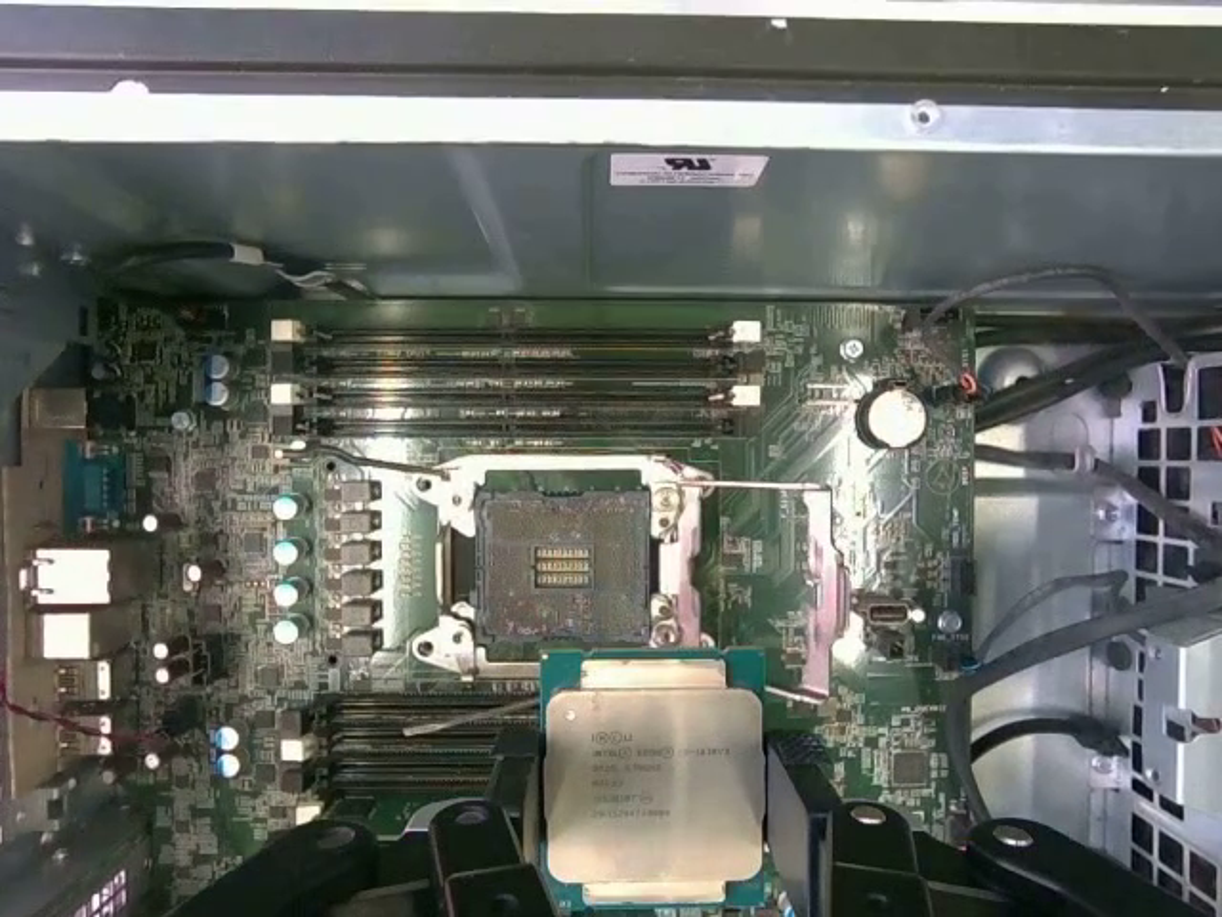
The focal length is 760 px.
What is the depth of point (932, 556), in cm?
26.4
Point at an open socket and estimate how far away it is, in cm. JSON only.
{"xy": [562, 566], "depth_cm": 25.8}
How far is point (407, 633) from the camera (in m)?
0.259
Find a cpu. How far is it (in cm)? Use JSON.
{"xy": [655, 784], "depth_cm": 14.3}
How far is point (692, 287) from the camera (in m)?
0.252
